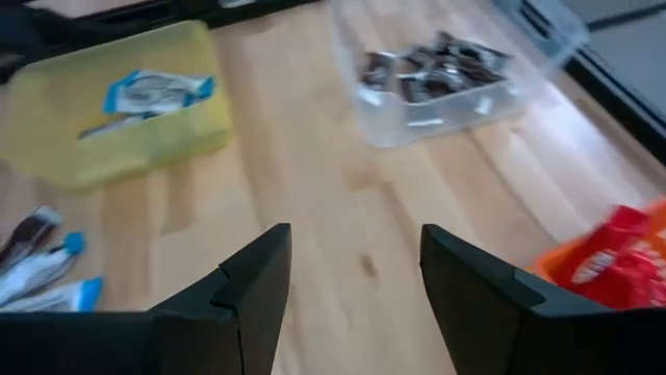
**Should a person facing the camera turn right to look at the yellow bin at (58, 88)? Answer in JSON.**
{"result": "yes"}

**After exchanging the two side halves of this picture, would the right half contain the yellow bin at (58, 88)? Answer in JSON.**
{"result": "yes"}

